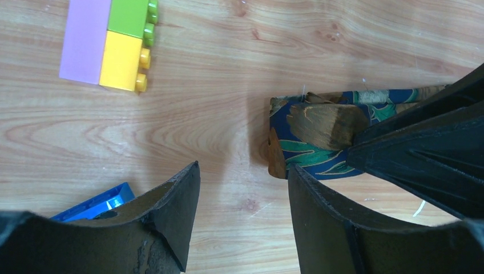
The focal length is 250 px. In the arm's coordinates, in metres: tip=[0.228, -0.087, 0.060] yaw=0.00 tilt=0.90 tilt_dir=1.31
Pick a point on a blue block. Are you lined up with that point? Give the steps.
Blue block: pixel (118, 195)
Where the gripper would land, going straight down: (223, 158)
Error right in the picture ≈ -0.072 m
Error up in the picture ≈ -0.017 m
Picture right, in the arm's axes = (cos(yaw), sin(yaw)) = (cos(0.00), sin(0.00)) = (1.000, 0.000)
Picture up, in the arm's axes = (-sin(yaw), cos(yaw)) = (0.000, 1.000)
Move = error right × picture right + error up × picture up = -0.072 × (1.000, 0.000) + (-0.017) × (0.000, 1.000) = (-0.072, -0.017) m
Goal = tip + move = (0.228, -0.087) + (-0.072, -0.017) = (0.156, -0.104) m
Distance to move = √((-0.072)² + (-0.017)²) = 0.074 m
Lined up (within 0.02 m)? 0.074 ≥ 0.02, so no
